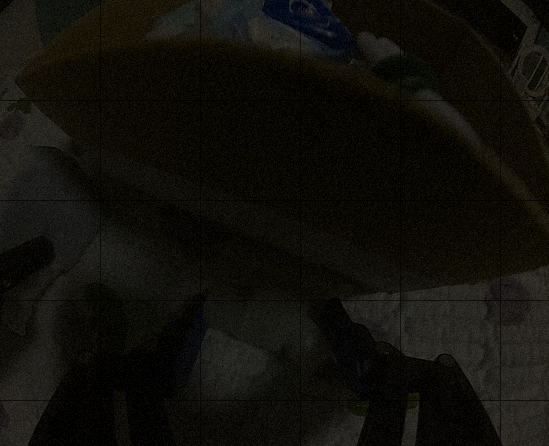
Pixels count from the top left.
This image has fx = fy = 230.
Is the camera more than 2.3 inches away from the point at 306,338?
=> Yes.
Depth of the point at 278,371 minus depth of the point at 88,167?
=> About -1.5 inches.
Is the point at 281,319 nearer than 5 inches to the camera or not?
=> Yes.
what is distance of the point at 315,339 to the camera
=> About 3.6 inches.
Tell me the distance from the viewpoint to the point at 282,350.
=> About 3.9 inches.
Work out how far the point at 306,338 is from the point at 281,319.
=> About 0.5 inches.
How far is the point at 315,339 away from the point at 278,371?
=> About 1.0 inches.
